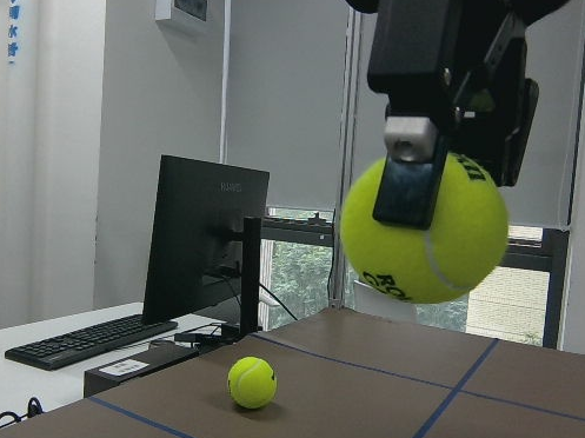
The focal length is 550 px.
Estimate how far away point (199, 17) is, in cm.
270.9
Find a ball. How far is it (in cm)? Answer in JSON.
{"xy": [431, 265], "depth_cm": 20.9}
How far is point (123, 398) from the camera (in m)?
0.74
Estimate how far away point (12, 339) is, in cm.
130.6
